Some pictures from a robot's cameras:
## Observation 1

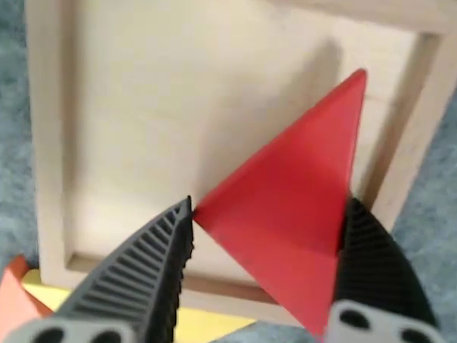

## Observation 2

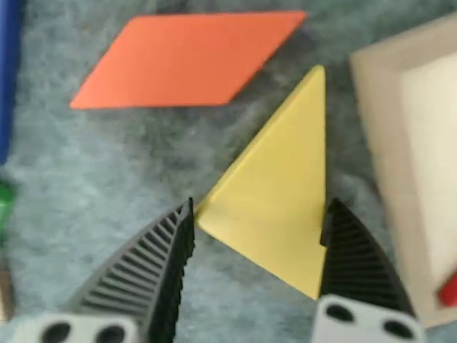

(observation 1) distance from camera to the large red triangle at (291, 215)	10.8 cm
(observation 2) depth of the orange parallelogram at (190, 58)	8.6 cm
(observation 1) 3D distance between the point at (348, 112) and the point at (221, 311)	9.3 cm
